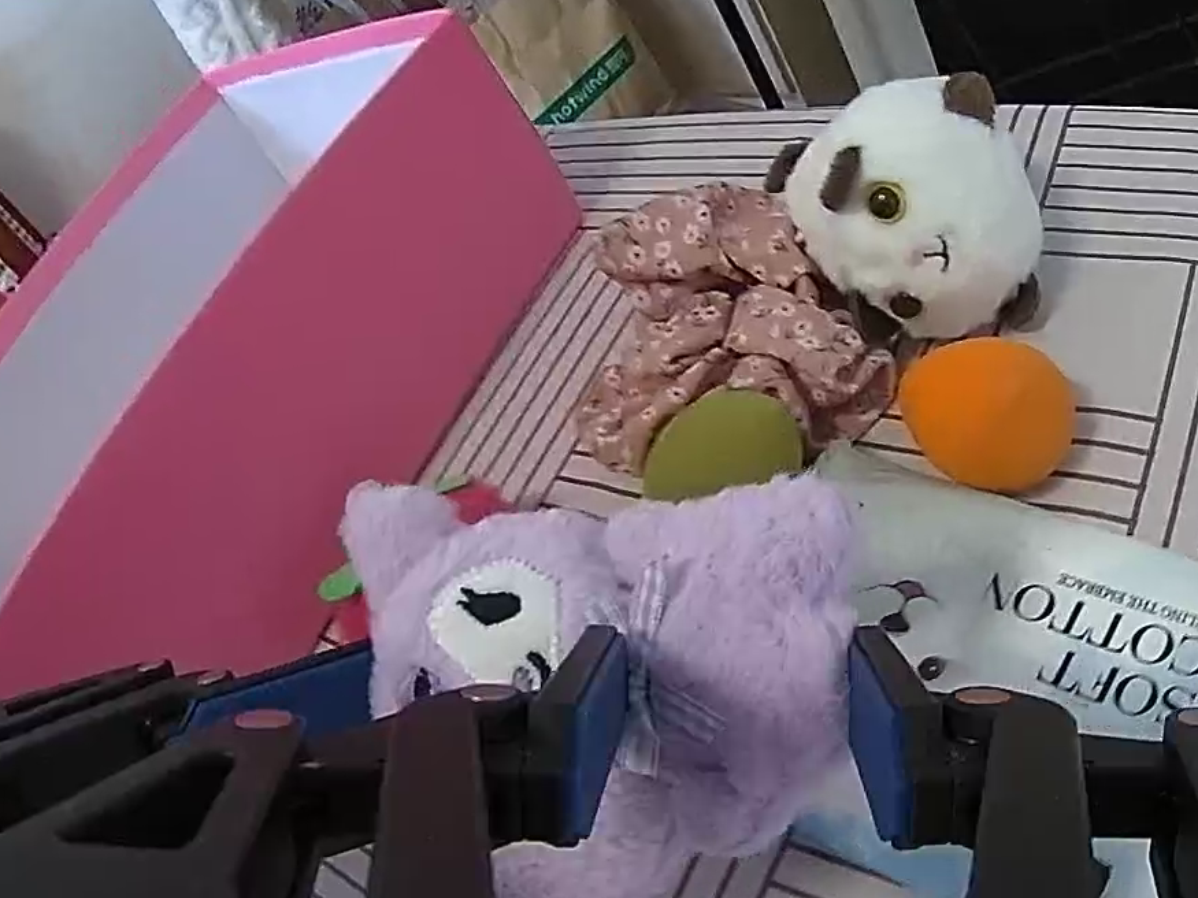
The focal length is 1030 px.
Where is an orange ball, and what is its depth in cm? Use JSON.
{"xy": [985, 407], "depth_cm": 24.9}
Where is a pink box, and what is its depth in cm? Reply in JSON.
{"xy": [285, 296], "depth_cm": 30.6}
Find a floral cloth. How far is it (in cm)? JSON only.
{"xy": [726, 289], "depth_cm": 32.2}
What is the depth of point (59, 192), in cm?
134.1
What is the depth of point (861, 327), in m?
0.293
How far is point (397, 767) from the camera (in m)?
0.080
